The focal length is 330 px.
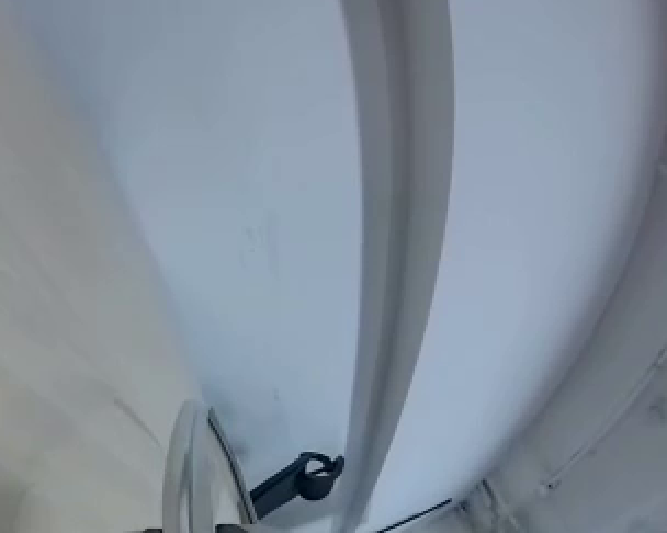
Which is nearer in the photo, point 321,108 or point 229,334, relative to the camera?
point 321,108

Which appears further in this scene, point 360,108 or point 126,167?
point 360,108

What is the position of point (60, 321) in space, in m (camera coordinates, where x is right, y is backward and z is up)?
(-0.160, -0.150, -0.025)

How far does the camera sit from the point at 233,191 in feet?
2.610

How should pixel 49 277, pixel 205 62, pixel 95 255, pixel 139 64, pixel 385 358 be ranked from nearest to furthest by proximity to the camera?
1. pixel 49 277
2. pixel 95 255
3. pixel 139 64
4. pixel 205 62
5. pixel 385 358

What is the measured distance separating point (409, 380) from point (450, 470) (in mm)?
1630

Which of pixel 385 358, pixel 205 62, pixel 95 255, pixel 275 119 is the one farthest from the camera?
pixel 385 358

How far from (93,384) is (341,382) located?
4.251 feet

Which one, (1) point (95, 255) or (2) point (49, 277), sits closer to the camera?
(2) point (49, 277)

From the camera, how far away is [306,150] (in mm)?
848

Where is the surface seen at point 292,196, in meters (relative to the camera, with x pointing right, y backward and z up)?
(-0.098, -0.884, 0.182)

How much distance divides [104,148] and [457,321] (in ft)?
3.901

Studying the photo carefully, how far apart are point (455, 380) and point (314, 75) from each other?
129.3 centimetres

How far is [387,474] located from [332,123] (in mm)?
1800

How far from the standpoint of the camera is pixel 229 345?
3.256ft

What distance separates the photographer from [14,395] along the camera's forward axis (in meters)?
0.083

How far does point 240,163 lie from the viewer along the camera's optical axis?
775 millimetres

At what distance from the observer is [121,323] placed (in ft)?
0.928

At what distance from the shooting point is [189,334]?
897 millimetres

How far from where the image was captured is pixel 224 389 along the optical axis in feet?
3.526

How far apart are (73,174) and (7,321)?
0.907 feet

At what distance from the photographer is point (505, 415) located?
219.1 centimetres

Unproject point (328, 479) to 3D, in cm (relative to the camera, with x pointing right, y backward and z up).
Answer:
(3.0, -110.4, -78.0)
